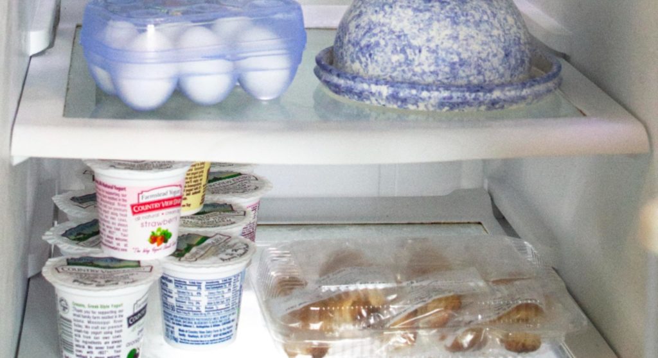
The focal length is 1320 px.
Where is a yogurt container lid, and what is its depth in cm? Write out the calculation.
Pixel: (99, 274)
Endpoints: (42, 271), (161, 274)
Size in pixels = √((161 − 42)² + (274 − 271)²) = 119 px
Physical size ≈ 8.8 cm
Depth = focal length × physical size / size in pixels = 1320 × 8.8 / 119 = 97.6 cm
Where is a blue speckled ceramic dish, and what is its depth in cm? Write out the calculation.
Pixel: (441, 92)
Endpoints: (320, 80), (555, 88)
Size in pixels = √((555 − 320)² + (88 − 80)²) = 235 px
Physical size ≈ 17.1 cm
Depth = focal length × physical size / size in pixels = 1320 × 17.1 / 235 = 96.1 cm
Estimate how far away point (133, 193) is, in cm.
96.1
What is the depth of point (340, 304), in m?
1.037
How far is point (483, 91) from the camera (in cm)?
95.1
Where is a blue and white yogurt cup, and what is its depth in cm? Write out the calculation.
Pixel: (203, 290)
Endpoints: (189, 349), (218, 233)
Size in pixels = √((218 − 189)² + (349 − 233)²) = 120 px
Physical size ≈ 9.1 cm
Depth = focal length × physical size / size in pixels = 1320 × 9.1 / 120 = 100.1 cm
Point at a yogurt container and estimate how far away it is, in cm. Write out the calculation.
Pixel: (101, 305)
Endpoints: (93, 257), (108, 357)
Size in pixels = √((108 − 93)² + (357 − 257)²) = 101 px
Physical size ≈ 7.4 cm
Depth = focal length × physical size / size in pixels = 1320 × 7.4 / 101 = 96.7 cm
